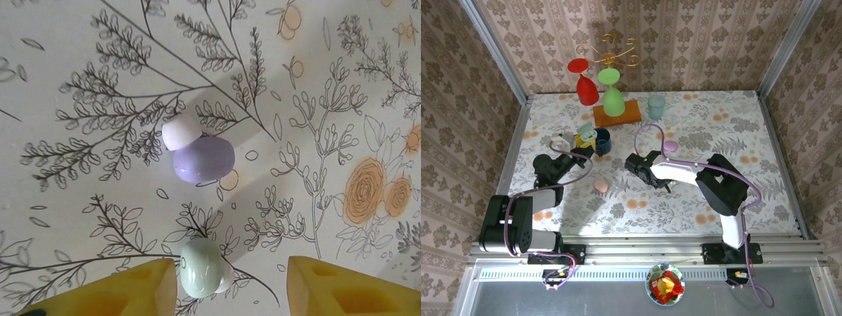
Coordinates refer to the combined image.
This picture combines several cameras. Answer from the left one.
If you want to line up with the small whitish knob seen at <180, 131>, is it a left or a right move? Left, judging by the image.
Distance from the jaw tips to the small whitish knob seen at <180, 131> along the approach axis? The small whitish knob seen at <180, 131>: 2.3 cm.
